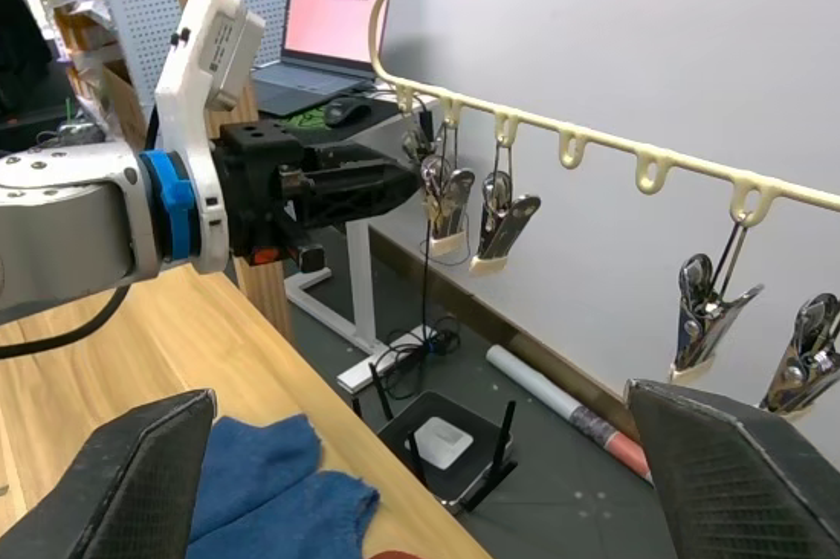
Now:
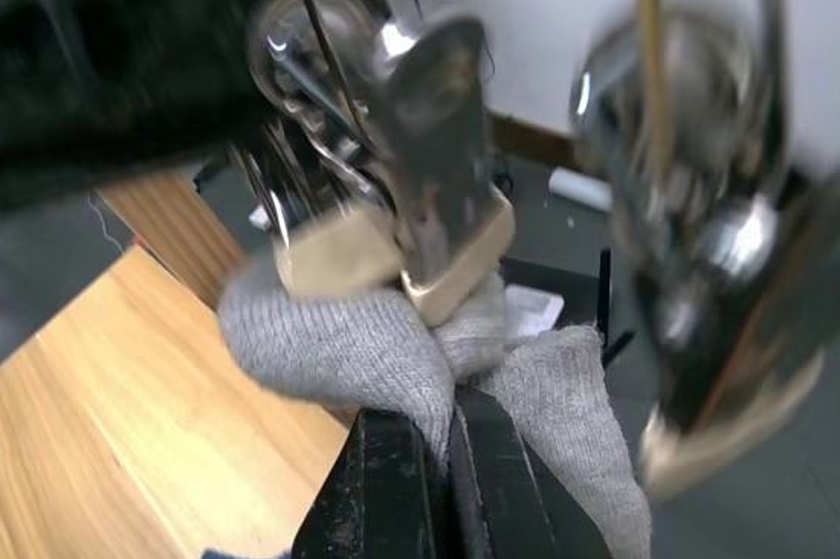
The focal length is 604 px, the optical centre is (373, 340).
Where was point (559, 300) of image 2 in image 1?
[470, 438]
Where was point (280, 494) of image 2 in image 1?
[274, 401]
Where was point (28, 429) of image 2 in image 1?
[103, 335]
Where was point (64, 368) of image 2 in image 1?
[138, 310]
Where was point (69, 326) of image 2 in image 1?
[146, 288]
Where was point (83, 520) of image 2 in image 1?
[136, 389]
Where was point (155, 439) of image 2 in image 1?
[197, 360]
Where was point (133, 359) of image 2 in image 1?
[191, 317]
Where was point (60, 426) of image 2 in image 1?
[128, 339]
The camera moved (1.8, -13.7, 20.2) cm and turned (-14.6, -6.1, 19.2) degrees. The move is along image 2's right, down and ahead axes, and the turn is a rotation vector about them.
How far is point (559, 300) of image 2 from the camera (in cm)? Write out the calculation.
Same point in image 1: (470, 438)
Lens distortion: small
Without the rotation = (470, 438) rotated by (14.6, 6.1, -19.2) degrees = (538, 237)
Parallax in y = 237 - 300 = -63 px
Pixels from centre = 237 - 340 = -103 px
Depth = (focal length * move down - pixels from centre * move ahead) / parallax = (604 * (-13.7) - (-103) * 20.2) / (-63) = (-8274.8 - (-2080.6)) / (-63) = -6194.2 / (-63) = 98.3 cm
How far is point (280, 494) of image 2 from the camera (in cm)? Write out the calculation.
Same point in image 1: (274, 401)
Lens distortion: small
Without the rotation = (274, 401) rotated by (14.6, 6.1, -19.2) degrees = (338, 267)
Parallax in y = 267 - 494 = -227 px
Pixels from centre = 267 - 340 = -73 px
Depth = (focal length * move down - pixels from centre * move ahead) / parallax = (604 * (-13.7) - (-73) * 20.2) / (-227) = (-8274.8 - (-1474.6)) / (-227) = -6800.2 / (-227) = 30.0 cm
